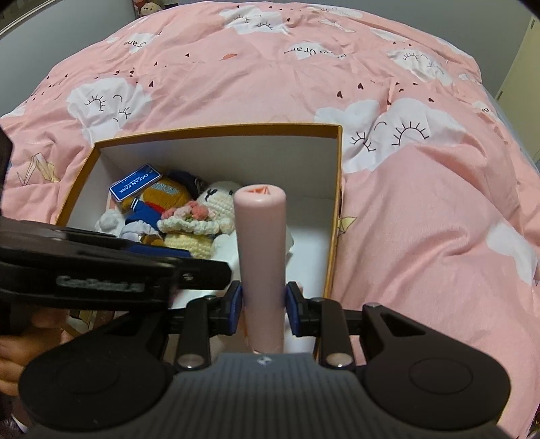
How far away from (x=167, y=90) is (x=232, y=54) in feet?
0.64

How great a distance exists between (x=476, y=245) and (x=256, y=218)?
223mm

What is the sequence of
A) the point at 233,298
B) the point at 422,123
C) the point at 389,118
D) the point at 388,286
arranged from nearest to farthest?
the point at 233,298, the point at 388,286, the point at 422,123, the point at 389,118

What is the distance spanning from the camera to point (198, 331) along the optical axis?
0.07 meters

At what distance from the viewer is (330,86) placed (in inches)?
13.67

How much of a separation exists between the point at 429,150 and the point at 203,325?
307 millimetres

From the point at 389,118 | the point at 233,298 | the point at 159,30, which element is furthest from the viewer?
the point at 159,30

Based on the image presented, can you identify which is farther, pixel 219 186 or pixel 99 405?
pixel 219 186

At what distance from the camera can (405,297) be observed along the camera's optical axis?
0.17m

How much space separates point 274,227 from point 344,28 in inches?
37.46

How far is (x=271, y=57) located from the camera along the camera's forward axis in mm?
502

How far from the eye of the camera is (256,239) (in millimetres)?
104

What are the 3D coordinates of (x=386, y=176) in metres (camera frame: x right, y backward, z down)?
(0.126, -0.242, -0.055)

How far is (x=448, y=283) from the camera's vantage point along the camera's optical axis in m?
0.16

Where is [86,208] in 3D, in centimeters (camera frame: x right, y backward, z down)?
(-22.4, -25.8, -2.5)

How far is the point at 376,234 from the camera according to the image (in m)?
0.21

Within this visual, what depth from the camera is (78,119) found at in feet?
1.17

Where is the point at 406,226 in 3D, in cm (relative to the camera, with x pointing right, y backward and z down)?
(12.1, -19.5, -0.1)

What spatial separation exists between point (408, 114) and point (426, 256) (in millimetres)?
245

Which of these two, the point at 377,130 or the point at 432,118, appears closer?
the point at 432,118

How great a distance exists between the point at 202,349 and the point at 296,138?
0.587 feet

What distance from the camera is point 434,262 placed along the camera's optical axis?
0.17 metres

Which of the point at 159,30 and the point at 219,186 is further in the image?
the point at 159,30
